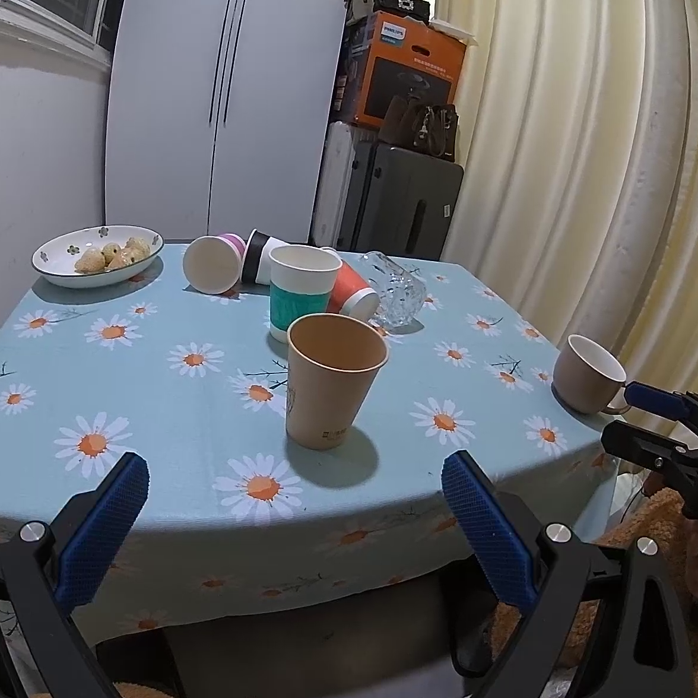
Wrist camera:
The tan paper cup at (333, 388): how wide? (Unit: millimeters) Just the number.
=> 61
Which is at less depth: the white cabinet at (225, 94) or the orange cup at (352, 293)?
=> orange cup
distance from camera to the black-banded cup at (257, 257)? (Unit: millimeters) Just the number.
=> 464
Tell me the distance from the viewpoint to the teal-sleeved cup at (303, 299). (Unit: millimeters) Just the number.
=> 360
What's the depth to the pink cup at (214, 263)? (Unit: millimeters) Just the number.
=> 448
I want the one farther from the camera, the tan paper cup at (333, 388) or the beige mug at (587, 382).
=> beige mug
